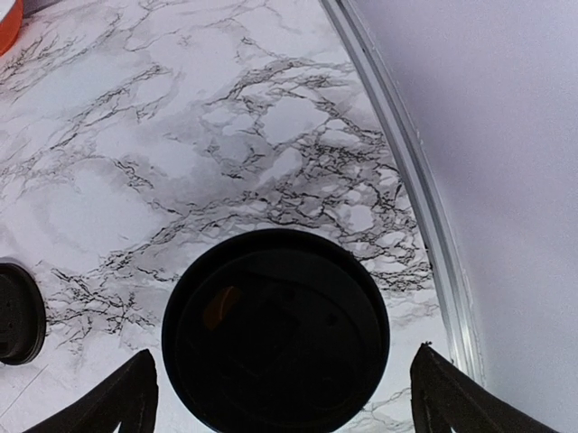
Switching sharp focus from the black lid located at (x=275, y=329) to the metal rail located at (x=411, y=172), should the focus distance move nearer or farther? Farther
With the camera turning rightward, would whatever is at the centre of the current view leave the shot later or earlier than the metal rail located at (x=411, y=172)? Earlier
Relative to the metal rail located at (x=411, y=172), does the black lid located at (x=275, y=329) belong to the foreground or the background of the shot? The foreground
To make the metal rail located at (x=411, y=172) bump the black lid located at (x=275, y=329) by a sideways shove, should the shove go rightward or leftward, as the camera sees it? Leftward
